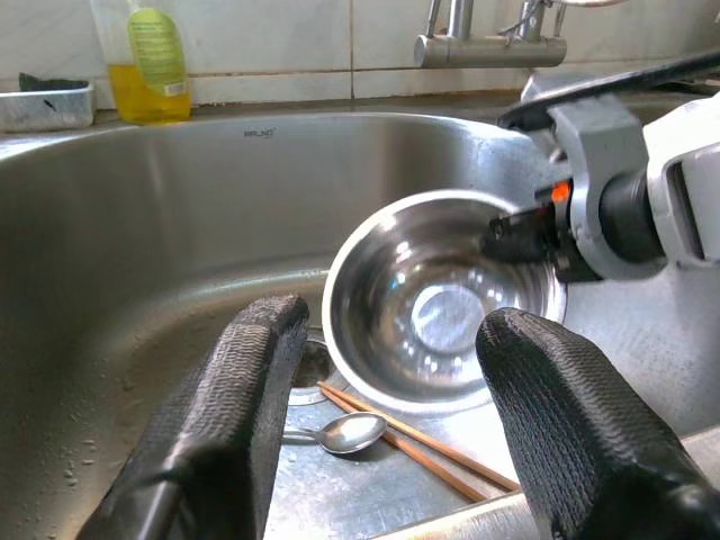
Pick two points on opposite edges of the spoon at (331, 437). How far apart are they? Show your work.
Physical size: about 7.5 cm
Opposite edges: (294, 445), (387, 426)
Size in the image = sqrt((387 - 294)^2 + (445 - 426)^2) = 95 px
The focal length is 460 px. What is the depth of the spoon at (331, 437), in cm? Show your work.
Depth = focal length * physical size / size in the image = 460 * 7.5 / 95 = 36.3 cm
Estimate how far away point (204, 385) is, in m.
0.063
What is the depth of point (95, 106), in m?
0.422
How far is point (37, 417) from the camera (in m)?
0.309
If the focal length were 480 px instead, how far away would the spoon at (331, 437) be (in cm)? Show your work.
Depth = focal length * physical size / size in the image = 480 * 7.5 / 95 = 37.9 cm
